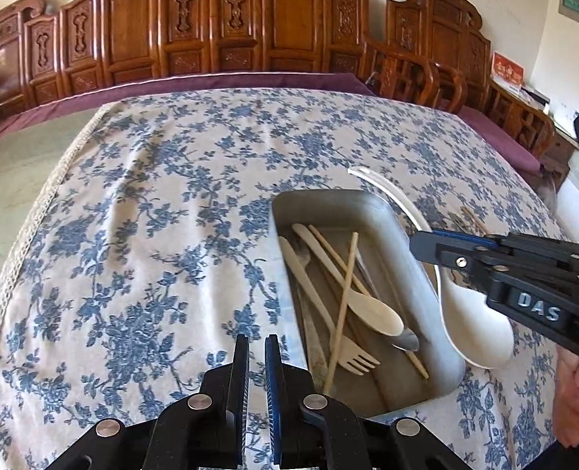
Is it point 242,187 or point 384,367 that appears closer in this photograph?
point 384,367

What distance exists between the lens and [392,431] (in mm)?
62

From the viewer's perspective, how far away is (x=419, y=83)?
2.819 ft

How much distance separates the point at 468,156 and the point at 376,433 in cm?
66.1

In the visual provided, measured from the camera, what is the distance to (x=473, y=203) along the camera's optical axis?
42.4 cm

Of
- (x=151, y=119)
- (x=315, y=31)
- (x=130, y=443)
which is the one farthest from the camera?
(x=315, y=31)

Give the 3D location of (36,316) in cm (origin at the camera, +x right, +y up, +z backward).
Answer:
(-24.6, -7.3, -20.5)

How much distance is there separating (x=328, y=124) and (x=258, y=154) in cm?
18.8

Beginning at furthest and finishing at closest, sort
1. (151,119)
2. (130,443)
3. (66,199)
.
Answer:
1. (151,119)
2. (66,199)
3. (130,443)

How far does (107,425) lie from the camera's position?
55 millimetres

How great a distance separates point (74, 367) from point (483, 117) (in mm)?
1758

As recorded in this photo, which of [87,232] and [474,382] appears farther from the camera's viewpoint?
[87,232]

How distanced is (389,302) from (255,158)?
26.8 centimetres

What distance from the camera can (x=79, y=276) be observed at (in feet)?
0.803

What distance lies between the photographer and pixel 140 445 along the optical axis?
5.6 cm

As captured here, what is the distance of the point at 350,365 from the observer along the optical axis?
220 millimetres

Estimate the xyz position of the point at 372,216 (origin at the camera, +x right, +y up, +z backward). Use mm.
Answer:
(89, 21, -310)

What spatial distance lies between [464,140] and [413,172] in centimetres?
32.3

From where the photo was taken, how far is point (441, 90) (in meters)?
0.886

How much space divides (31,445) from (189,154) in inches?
16.28

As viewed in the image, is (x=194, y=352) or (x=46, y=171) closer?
(x=194, y=352)

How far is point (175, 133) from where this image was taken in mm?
458

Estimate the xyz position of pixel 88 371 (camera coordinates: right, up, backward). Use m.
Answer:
(-0.163, -0.109, -0.183)
